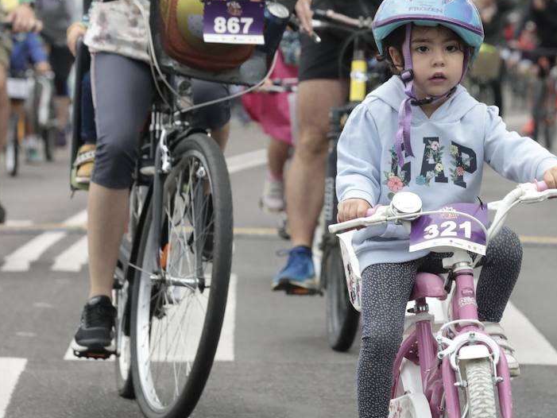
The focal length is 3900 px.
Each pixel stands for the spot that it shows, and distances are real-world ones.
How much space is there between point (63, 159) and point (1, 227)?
1606 cm

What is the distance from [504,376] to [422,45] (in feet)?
3.73

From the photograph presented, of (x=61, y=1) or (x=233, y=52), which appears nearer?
(x=233, y=52)

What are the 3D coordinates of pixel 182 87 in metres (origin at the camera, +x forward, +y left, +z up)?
(12.01, 0.30, 0.37)

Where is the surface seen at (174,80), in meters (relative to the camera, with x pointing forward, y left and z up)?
(12.10, 0.32, 0.40)

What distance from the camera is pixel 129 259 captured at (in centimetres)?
1221

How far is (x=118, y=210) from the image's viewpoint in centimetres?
1220

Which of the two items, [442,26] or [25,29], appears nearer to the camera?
[442,26]

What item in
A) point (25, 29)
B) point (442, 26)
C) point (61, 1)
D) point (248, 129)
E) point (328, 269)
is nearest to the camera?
point (442, 26)

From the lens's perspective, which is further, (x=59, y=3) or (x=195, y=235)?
(x=59, y=3)

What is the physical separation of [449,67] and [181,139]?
234 centimetres

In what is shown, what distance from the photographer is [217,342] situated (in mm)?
10718

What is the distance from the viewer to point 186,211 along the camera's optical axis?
11537 millimetres

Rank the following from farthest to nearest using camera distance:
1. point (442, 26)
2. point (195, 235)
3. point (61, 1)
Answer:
1. point (61, 1)
2. point (195, 235)
3. point (442, 26)

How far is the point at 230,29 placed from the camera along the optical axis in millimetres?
11476

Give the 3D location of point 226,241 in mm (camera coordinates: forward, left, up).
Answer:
(10809, 143, -89)

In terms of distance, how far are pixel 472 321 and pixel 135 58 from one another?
11.2 feet

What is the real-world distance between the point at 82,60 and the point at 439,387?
3.61m

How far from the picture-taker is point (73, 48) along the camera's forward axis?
41.8 ft

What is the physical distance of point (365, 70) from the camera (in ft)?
49.7

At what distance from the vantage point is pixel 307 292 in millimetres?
15472

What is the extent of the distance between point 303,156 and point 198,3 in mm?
4388

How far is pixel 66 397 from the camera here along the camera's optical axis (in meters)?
12.5
